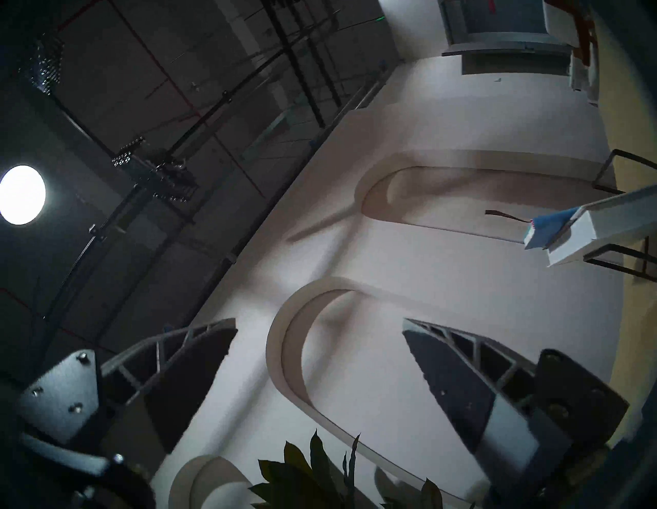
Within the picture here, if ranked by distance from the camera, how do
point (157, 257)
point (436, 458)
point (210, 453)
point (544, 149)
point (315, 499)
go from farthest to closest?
point (157, 257), point (544, 149), point (210, 453), point (436, 458), point (315, 499)

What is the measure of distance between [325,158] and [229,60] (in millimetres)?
1339

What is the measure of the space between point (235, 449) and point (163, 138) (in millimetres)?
2252

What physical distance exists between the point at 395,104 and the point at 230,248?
238.9cm

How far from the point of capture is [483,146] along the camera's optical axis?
1.725m

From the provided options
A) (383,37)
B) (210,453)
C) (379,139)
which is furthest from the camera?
(383,37)

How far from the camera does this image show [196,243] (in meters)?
2.264

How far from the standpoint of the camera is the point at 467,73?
278.9 cm

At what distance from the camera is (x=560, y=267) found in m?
1.063

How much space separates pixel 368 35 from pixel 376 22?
0.932ft

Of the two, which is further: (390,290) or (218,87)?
(218,87)

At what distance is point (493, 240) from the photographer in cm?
131.9

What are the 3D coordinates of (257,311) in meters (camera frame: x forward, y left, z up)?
(1.802, 0.478, -0.433)

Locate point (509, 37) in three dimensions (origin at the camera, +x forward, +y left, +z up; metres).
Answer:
(3.476, -3.519, 4.031)

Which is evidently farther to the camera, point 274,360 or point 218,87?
point 218,87

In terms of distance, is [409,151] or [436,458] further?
[409,151]

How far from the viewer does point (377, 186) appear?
2293mm

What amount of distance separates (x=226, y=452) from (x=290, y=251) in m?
1.427

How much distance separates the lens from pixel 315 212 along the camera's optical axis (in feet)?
7.102

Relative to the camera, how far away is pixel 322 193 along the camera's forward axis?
7.462ft

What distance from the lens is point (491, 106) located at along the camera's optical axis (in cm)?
194.4

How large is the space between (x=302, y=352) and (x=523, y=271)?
1405 mm

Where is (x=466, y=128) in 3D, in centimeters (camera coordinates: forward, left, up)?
(192.5, -120.9, 104.2)
